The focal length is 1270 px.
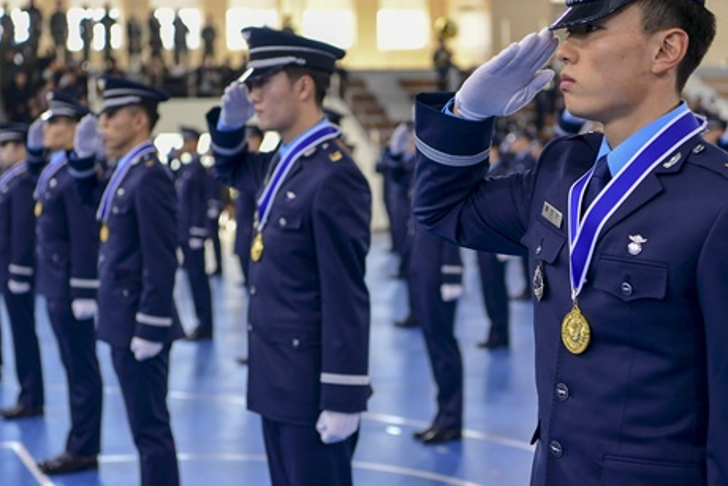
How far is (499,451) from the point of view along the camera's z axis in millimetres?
6283

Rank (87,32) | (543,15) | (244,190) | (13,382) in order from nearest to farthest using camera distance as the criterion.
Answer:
(244,190) < (13,382) < (87,32) < (543,15)

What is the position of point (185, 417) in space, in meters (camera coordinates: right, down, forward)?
(-1.02, 1.00, 7.30)

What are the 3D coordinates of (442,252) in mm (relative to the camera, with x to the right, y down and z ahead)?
(444, 54, 7176)

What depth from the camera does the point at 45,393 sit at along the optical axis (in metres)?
8.01

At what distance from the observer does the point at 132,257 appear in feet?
16.3

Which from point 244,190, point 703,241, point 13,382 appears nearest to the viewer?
point 703,241

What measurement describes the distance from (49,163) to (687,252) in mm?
5395

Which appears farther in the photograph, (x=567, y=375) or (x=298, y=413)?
(x=298, y=413)

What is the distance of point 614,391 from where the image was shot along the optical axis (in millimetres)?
1926

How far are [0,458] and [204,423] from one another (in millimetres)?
1157

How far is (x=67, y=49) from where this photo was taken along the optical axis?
21970mm

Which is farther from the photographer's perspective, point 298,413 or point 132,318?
point 132,318

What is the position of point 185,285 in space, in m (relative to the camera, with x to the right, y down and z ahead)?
(-2.02, 0.48, 14.36)

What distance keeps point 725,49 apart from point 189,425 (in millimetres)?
23727

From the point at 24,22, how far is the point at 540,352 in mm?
21923

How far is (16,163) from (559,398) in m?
6.64

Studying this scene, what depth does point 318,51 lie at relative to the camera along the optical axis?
3.88m

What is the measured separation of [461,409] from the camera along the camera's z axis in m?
6.63

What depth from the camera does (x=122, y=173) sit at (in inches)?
196

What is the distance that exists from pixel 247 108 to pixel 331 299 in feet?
3.03

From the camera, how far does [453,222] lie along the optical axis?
2.36 metres

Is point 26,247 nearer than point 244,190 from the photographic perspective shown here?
No
